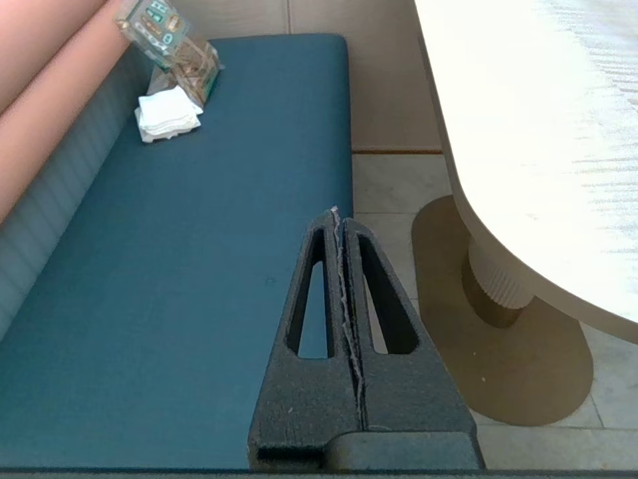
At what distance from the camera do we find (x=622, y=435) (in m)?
0.985

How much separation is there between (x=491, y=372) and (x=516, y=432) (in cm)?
14.3

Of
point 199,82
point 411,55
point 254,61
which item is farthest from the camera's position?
point 411,55

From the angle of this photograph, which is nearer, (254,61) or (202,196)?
(202,196)

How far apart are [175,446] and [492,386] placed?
0.801 m

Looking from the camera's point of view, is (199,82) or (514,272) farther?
(199,82)

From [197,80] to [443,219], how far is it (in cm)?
85.6

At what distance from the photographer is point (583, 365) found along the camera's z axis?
1.083m

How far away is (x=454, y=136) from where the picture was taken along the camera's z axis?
0.417 m

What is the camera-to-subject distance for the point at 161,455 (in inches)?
20.04

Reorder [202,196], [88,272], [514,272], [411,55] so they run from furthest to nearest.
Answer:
[411,55] > [202,196] > [88,272] > [514,272]

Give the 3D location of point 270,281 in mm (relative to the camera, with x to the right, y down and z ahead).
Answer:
(-78, 66, 687)

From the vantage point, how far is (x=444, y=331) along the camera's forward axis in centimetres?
115.0

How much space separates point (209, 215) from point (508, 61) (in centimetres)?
53.0

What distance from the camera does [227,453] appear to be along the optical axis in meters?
0.512

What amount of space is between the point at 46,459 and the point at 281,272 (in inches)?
15.71

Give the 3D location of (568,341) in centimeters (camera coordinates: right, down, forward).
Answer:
(63.4, 26.0, 112.6)

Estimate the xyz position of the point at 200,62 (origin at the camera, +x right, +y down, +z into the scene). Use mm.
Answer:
(-292, -433, 1050)

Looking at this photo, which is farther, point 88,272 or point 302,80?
point 302,80

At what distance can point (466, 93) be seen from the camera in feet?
1.543

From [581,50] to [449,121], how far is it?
236mm

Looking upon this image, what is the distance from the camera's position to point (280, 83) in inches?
44.20

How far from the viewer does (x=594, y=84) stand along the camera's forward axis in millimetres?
479
